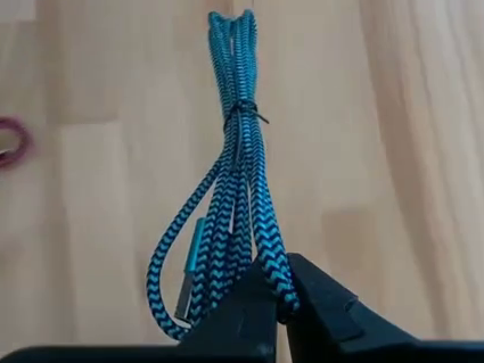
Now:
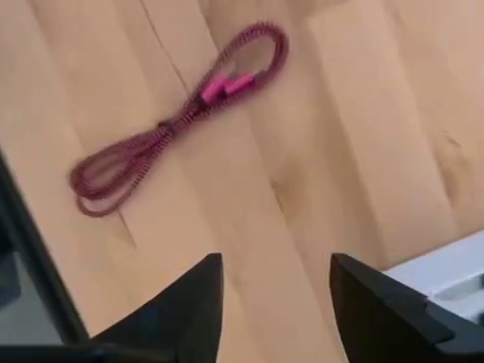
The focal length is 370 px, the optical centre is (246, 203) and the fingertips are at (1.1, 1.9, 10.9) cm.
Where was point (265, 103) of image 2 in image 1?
[2, 183]
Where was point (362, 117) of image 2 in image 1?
[85, 218]
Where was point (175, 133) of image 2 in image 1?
out of view
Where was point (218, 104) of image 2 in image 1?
out of view
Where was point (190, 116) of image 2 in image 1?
out of view
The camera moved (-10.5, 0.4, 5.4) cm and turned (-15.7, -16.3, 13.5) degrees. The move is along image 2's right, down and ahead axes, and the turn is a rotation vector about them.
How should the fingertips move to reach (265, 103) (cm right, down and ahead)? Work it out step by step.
Match in image 1: (2, 183)
Lens distortion: small
With the camera's turn undone = (2, 183) rotated by (15.7, 16.3, -13.5) degrees = (117, 129)
Parallax in x = 117 - 265 = -148 px
Pixels from centre = 117 - 246 = -129 px
Depth = (focal length × move right - pixels from centre × move ahead) / parallax = (370 × (-10.5) - (-129) × 5.4) / (-148) = (-3885 - (-696.6)) / (-148) = -3188.4 / (-148) = 21.5 cm
Right of the camera = (x - centre x) × depth / focal length = (265 - 246) × 21.5 / 370 = 1.1 cm
Down from the camera = (y - centre y) × depth / focal length = (103 - 203) × 21.5 / 370 = -5.8 cm
Offset = (right, down, depth) - fingertips = (1.1, -5.8, 21.5) - (1.1, 1.9, 10.9) = (0.0, -7.7, 10.6) cm
If I closed now, would that point be between the fingertips? no
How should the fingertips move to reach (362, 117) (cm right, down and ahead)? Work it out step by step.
Match in image 1: (85, 218)
Lens distortion: small
With the camera's turn undone = (85, 218) rotated by (15.7, 16.3, -13.5) degrees = (193, 142)
Parallax in x = 193 - 362 = -169 px
Pixels from centre = 193 - 246 = -53 px
Depth = (focal length × move right - pixels from centre × move ahead) / parallax = (370 × (-10.5) - (-53) × 5.4) / (-169) = (-3885 - (-286.2)) / (-169) = -3598.8 / (-169) = 21.3 cm
Right of the camera = (x - centre x) × depth / focal length = (362 - 246) × 21.3 / 370 = 6.7 cm
Down from the camera = (y - centre y) × depth / focal length = (117 - 203) × 21.3 / 370 = -5.0 cm
Offset = (right, down, depth) - fingertips = (6.7, -5.0, 21.3) - (1.1, 1.9, 10.9) = (5.6, -6.9, 10.4) cm
If I closed now, would that point be between the fingertips? no
